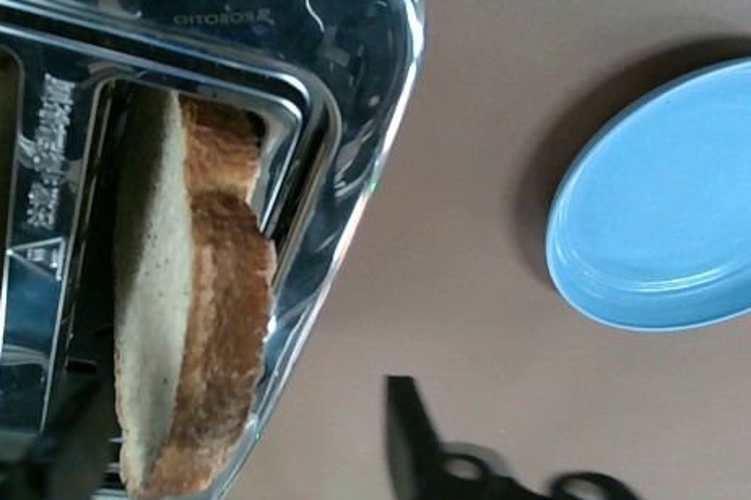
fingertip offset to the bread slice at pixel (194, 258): 7 mm to the left, 48 mm up, 40 mm back.
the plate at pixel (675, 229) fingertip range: 342 mm.
